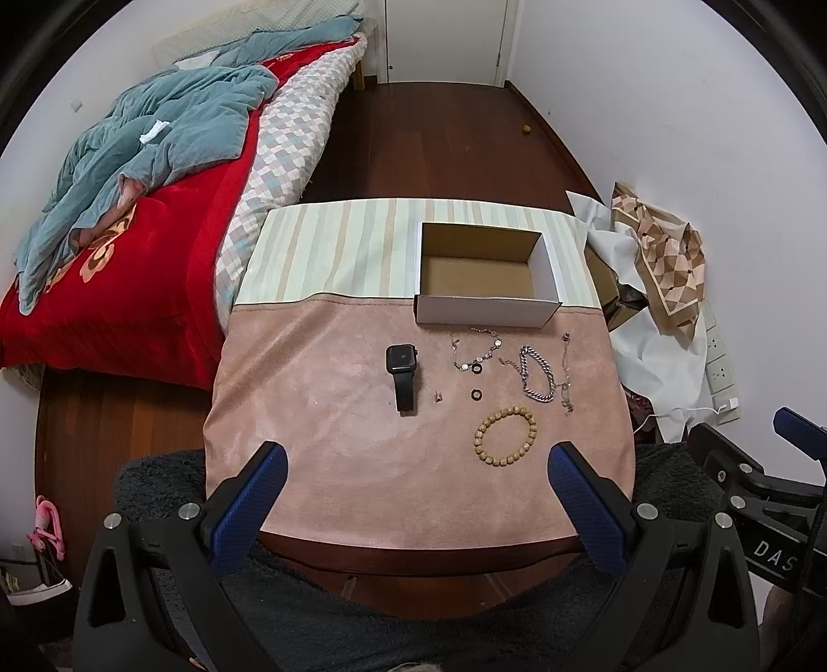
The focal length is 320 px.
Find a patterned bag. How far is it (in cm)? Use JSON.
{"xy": [670, 260], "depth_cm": 65.1}
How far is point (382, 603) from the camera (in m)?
0.626
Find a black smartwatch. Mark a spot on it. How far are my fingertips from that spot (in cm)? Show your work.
Where the fingertips would meet: pixel (415, 433), depth: about 13.1 cm
Black smartwatch: pixel (400, 357), depth: about 35.4 cm
Forward = object depth - fingertip depth = 35.4 - 13.1 = 22.3 cm
Right of the fingertips: about -1.6 cm
Down from the fingertips: about -2.7 cm
Straight-line distance = sqrt(forward^2 + right^2 + down^2) = sqrt(22.3^2 + (-1.6)^2 + (-2.7)^2) = 22.5 cm
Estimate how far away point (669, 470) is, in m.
0.305
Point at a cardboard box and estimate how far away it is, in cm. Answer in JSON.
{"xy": [489, 276], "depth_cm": 45.3}
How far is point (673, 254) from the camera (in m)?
0.640
